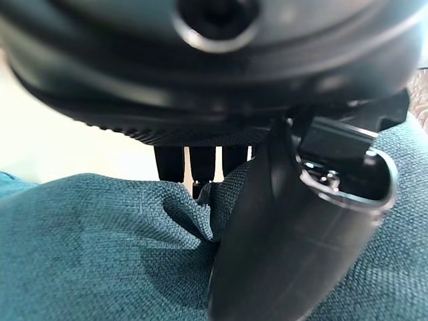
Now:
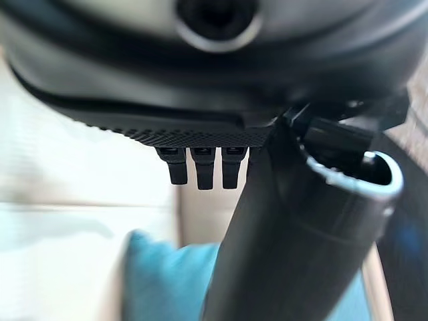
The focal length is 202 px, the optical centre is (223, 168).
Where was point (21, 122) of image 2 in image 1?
hidden
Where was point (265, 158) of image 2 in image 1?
on the gripper
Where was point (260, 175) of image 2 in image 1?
on the gripper
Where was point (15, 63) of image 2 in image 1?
on the gripper
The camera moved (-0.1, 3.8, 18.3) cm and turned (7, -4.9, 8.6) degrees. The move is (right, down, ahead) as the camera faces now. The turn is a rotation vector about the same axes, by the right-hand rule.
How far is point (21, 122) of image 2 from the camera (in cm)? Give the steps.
In image 1: hidden, so can't triangulate
Depth: about 18.9 cm
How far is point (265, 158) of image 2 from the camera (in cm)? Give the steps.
In image 1: it moves with the camera, so can't triangulate
Depth: about 6.4 cm
